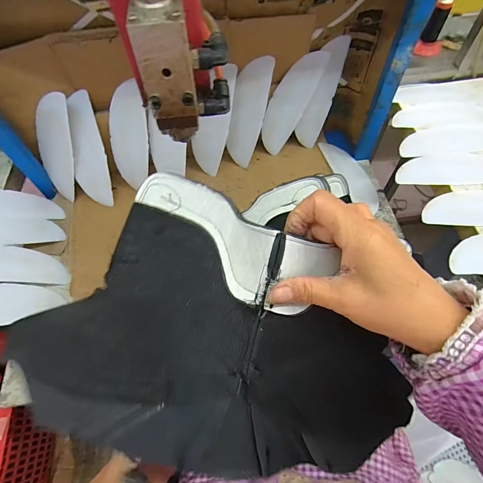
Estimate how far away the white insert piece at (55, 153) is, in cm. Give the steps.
Endpoints: (54, 91), (68, 200)
Physical span ≈ 19.3 cm
Span in the image = √((68 − 54)² + (200 − 91)²) = 110 px
Focal length ≈ 310 px
Distance from the camera = focal length × physical span ÷ span in the image = 310 × 19.3 ÷ 110 = 54.4 cm
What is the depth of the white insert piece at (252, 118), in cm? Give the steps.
Endpoints: (265, 55), (242, 168)
Physical span ≈ 20.9 cm
Span in the image = √((265 − 242)² + (168 − 55)²) = 115 px
Distance from the camera = focal length × physical span ÷ span in the image = 310 × 20.9 ÷ 115 = 56.3 cm
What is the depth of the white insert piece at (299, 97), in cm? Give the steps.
Endpoints: (322, 50), (268, 153)
Physical span ≈ 21.6 cm
Span in the image = √((322 − 268)² + (153 − 50)²) = 116 px
Distance from the camera = focal length × physical span ÷ span in the image = 310 × 21.6 ÷ 116 = 57.7 cm
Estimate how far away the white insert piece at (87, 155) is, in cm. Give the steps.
Endpoints: (78, 90), (97, 203)
Physical span ≈ 20.2 cm
Span in the image = √((97 − 78)² + (203 − 90)²) = 115 px
Distance from the camera = focal length × physical span ÷ span in the image = 310 × 20.2 ÷ 115 = 54.5 cm
